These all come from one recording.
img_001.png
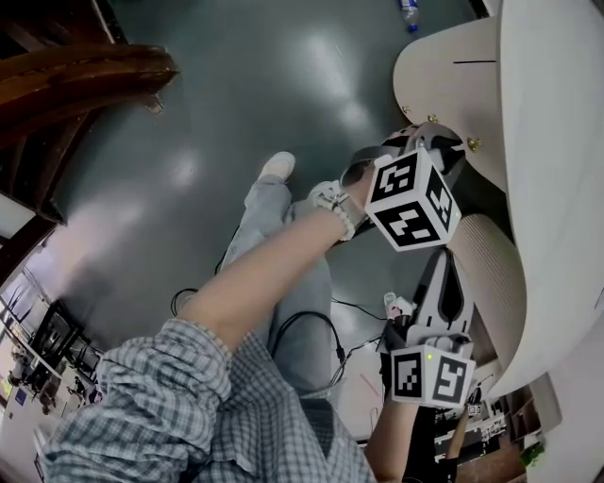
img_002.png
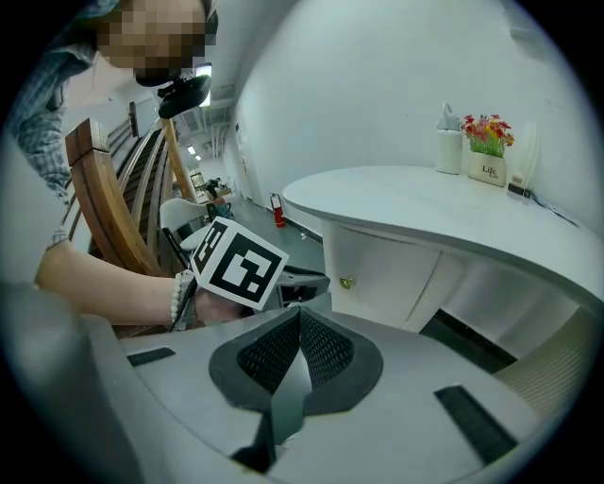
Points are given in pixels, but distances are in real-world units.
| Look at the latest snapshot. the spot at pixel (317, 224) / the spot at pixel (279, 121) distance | 110.3 cm |
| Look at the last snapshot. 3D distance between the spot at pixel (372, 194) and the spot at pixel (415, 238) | 11.2 cm |
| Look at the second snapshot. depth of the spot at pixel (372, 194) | 19.0 cm |
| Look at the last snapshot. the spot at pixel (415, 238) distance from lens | 9.9 cm |
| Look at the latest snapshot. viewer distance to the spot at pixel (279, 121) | 117.7 cm |
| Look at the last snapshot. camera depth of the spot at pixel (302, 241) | 154.8 cm |
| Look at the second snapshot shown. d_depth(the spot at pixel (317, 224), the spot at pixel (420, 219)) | 126.2 cm |
